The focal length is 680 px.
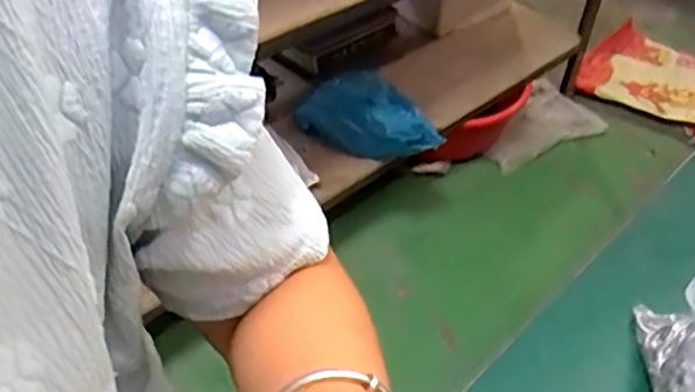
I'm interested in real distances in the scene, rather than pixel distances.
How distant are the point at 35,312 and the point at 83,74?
0.265ft

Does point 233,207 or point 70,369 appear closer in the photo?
point 70,369

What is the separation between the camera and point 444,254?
162.6cm

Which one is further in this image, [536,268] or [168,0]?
[536,268]

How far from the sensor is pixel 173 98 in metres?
0.247

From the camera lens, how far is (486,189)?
1.660 metres

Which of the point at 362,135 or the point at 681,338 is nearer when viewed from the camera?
the point at 681,338

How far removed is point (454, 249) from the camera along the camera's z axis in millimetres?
1628

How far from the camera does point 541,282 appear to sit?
1.535 m

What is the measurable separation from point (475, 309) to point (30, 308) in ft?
4.669

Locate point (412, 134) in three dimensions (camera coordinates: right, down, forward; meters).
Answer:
(0.124, -0.117, 1.308)

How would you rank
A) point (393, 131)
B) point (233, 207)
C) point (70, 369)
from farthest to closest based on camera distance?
point (393, 131), point (233, 207), point (70, 369)

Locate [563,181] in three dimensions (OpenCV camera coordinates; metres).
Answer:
(0.513, -0.035, 1.619)

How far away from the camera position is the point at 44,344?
22.3 centimetres

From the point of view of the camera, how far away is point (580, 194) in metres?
1.598

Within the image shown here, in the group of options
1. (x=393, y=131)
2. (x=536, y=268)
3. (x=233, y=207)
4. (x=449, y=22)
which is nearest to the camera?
(x=233, y=207)

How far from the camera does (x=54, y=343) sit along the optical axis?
22.6cm

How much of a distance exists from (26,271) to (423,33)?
1.522 meters

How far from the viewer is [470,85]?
5.624ft

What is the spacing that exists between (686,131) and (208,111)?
1.720 meters

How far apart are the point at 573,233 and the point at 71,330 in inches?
57.82

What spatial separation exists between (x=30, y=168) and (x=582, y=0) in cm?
220.8

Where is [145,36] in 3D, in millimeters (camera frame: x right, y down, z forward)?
(-72, -56, 241)
